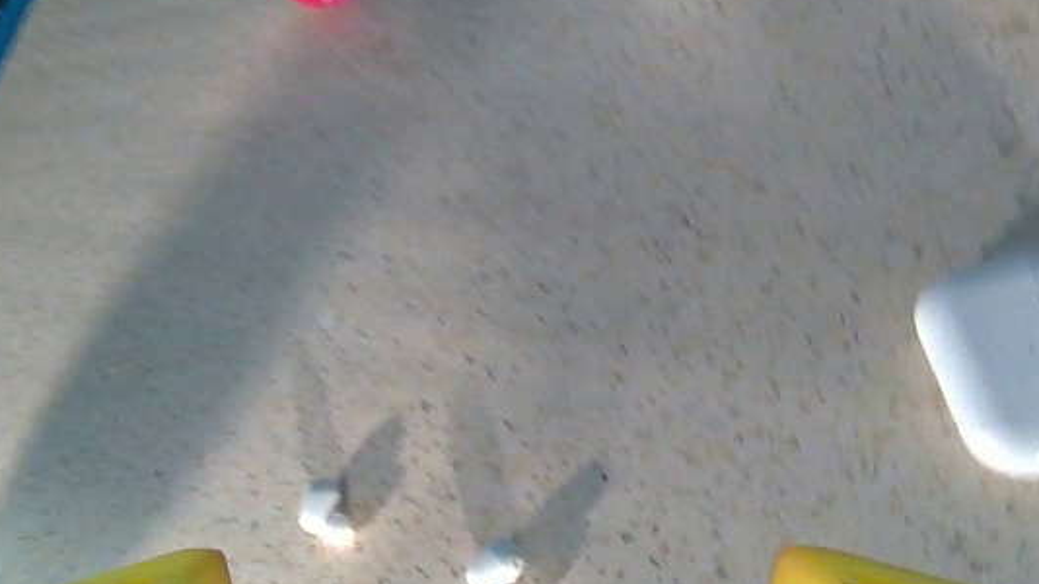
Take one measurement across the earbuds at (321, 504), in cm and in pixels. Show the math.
Actual span ≈ 2.5 cm
Endpoints: (317, 482), (330, 545)
Apparent span = √((330 − 317)² + (545 − 482)²) = 64 px
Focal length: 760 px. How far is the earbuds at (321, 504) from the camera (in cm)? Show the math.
Distance = focal length × actual span ÷ apparent span = 760 × 2.5 ÷ 64 = 29.7 cm
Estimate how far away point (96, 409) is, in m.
0.41
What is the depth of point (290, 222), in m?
0.39
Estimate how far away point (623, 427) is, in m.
0.26
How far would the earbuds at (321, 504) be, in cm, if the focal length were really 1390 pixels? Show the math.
Distance = focal length × actual span ÷ apparent span = 1390 × 2.5 ÷ 64 = 54.3 cm
